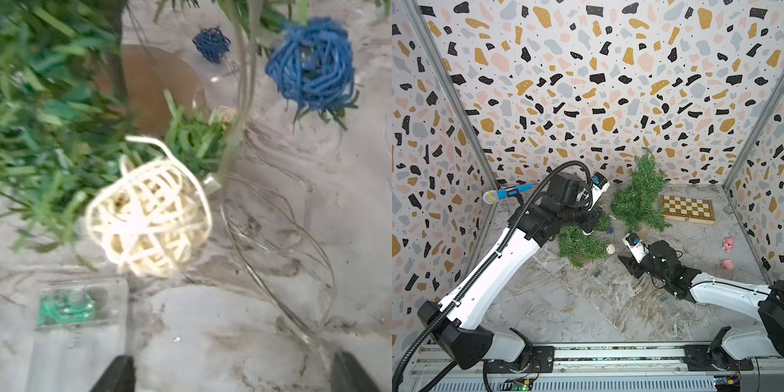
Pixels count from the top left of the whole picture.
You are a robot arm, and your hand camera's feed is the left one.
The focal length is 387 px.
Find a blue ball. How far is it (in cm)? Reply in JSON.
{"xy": [311, 66], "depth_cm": 12.8}
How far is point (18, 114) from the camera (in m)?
0.12
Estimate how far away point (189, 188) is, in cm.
11.1
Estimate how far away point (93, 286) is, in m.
0.23
